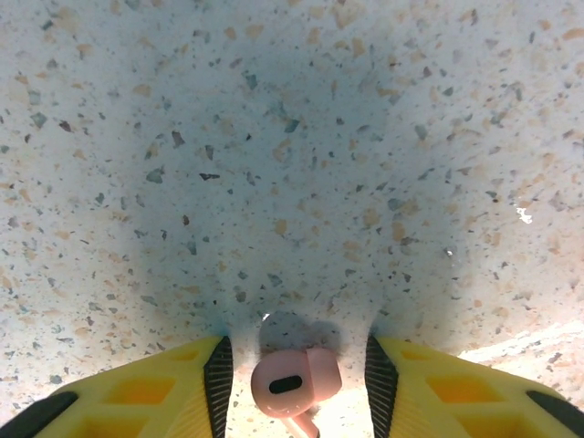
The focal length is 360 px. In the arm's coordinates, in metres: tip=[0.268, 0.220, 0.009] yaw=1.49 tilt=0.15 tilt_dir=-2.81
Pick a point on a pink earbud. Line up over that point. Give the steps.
Pink earbud: at (290, 379)
Going straight down, the gripper lands at: (298, 355)
Error right in the picture ≈ -0.002 m
Error up in the picture ≈ 0.002 m
Picture right, in the arm's axes = (cos(yaw), sin(yaw)) = (cos(1.49), sin(1.49)) = (0.081, 0.997)
Picture up, in the arm's axes = (-sin(yaw), cos(yaw)) = (-0.997, 0.081)
Move = error right × picture right + error up × picture up = -0.002 × (0.081, 0.997) + 0.002 × (-0.997, 0.081) = (-0.002, -0.002) m
Target = tip + move = (0.268, 0.220) + (-0.002, -0.002) = (0.266, 0.218) m
Length of the move = √((-0.002)² + (-0.002)²) = 0.003 m
Already lined up (within 0.02 m)? 0.003 < 0.02, so yes
